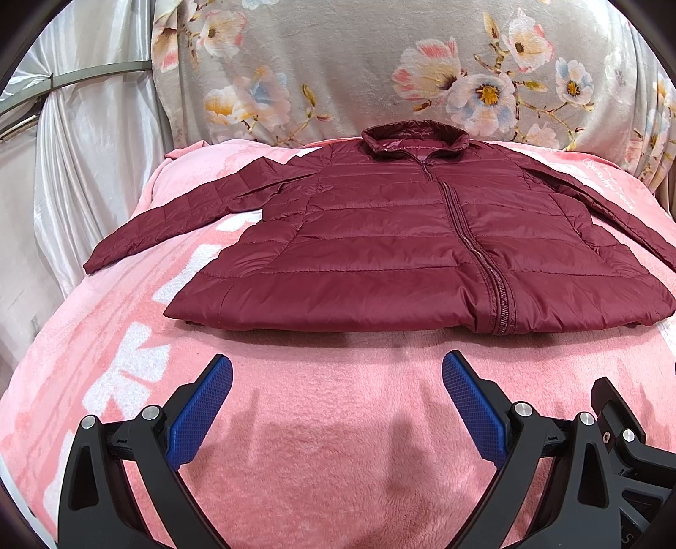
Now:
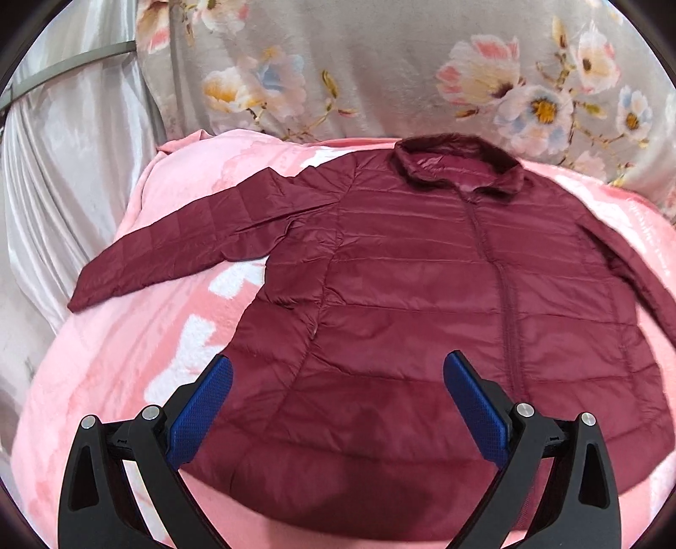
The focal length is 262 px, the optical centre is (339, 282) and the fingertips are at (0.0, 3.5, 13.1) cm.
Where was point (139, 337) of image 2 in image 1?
[153, 267]
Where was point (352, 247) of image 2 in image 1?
[329, 192]
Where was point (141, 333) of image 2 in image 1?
[155, 265]
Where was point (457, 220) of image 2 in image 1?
[414, 173]
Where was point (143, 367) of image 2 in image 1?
[155, 282]
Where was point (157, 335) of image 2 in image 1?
[170, 262]
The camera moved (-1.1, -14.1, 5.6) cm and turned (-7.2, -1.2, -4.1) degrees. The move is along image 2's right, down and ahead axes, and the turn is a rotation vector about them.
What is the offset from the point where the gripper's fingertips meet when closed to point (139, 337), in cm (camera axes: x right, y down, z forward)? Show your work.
Same point in image 1: (153, 267)
Lens distortion: too large to triangulate
Depth by eye ≈ 24.0 cm
Right of the camera ≈ -24.0 cm
Down from the camera ≈ 6.5 cm
Offset = (right, down, depth) - fingertips = (-24.0, 6.5, 24.0) - (0.0, 3.5, 13.1) = (-24.0, 3.0, 10.9) cm
Between the fingers? no
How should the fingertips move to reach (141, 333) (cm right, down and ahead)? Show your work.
Same point in image 1: (155, 265)
Lens distortion: too large to triangulate
Depth by eye ≈ 24.3 cm
Right of the camera ≈ -23.8 cm
Down from the camera ≈ 6.1 cm
Offset = (right, down, depth) - fingertips = (-23.8, 6.1, 24.3) - (0.0, 3.5, 13.1) = (-23.8, 2.6, 11.2) cm
Between the fingers? no
